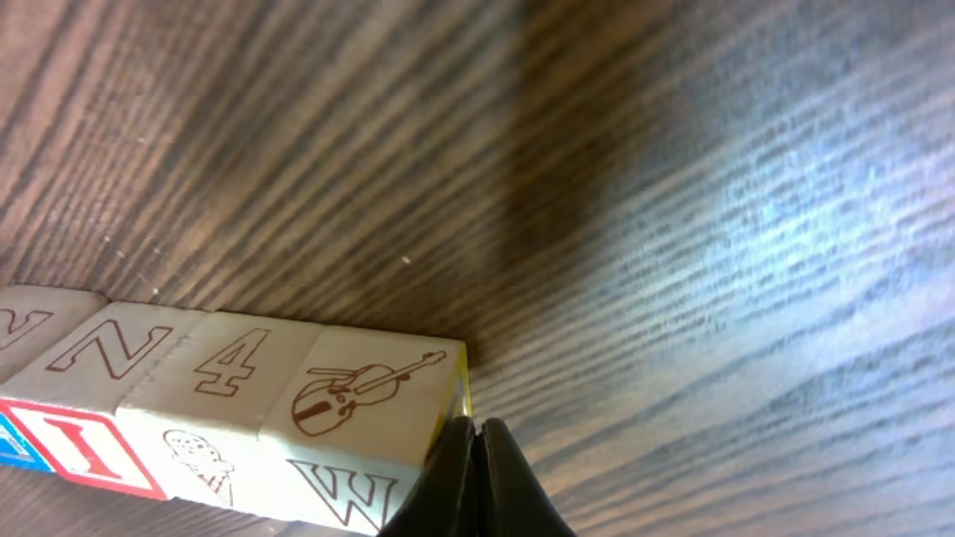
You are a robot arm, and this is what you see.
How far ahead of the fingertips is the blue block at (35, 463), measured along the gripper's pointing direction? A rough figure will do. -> The blue block at (35, 463): 0.01 m.
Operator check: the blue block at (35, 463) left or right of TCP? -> Left.
